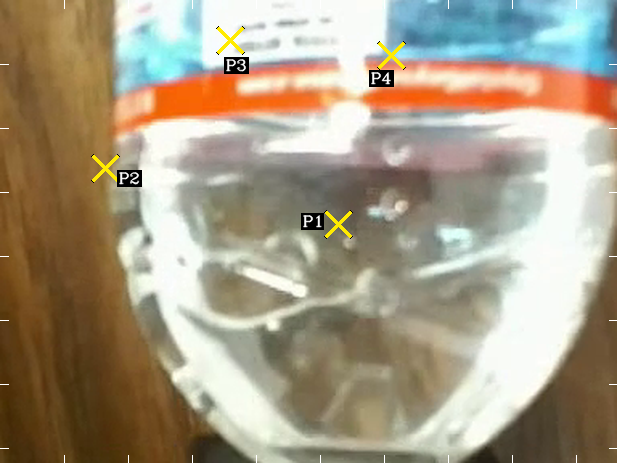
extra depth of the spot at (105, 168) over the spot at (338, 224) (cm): 4.3
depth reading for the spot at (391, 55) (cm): 13.1
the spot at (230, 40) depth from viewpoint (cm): 13.4
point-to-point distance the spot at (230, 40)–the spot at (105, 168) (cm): 5.0
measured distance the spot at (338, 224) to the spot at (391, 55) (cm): 1.9
